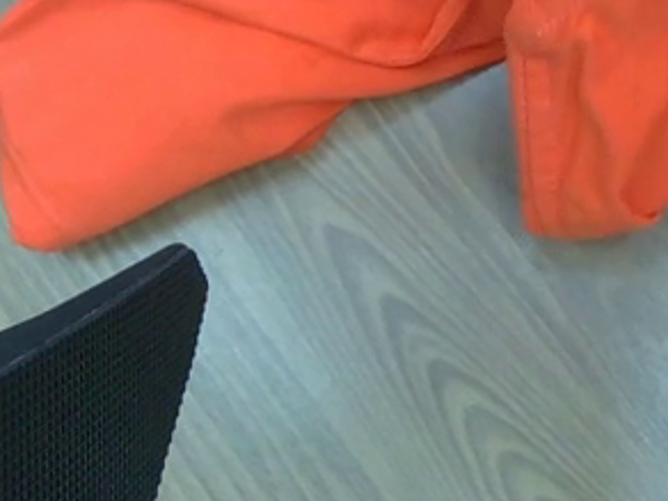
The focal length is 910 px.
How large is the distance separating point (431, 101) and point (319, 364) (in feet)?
0.355

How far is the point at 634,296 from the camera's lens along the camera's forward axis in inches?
12.57

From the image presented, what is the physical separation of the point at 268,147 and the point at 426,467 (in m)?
0.130

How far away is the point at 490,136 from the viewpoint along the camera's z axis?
1.119 ft

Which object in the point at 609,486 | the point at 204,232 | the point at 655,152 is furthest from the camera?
the point at 204,232

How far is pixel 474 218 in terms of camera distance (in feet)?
1.111

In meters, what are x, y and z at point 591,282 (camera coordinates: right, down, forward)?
(0.094, 0.012, 0.324)

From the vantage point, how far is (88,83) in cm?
36.1

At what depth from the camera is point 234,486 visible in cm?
35.1

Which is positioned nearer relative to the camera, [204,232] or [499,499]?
[499,499]

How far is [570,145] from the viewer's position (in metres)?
0.270

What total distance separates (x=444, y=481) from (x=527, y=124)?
13.5 centimetres

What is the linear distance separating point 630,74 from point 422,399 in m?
0.145

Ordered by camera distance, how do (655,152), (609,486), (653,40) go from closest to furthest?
1. (653,40)
2. (655,152)
3. (609,486)

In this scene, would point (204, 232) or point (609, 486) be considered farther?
point (204, 232)

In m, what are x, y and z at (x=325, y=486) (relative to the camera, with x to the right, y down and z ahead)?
(-0.002, 0.084, 0.341)

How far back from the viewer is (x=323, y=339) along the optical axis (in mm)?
349

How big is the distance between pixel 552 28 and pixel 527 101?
0.029m

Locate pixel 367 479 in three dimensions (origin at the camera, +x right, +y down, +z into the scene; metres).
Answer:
(0.013, 0.081, 0.338)

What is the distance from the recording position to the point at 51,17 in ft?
1.213

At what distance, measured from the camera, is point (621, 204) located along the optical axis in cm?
27.7

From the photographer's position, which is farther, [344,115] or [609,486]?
[344,115]

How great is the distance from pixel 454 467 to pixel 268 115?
5.70 inches
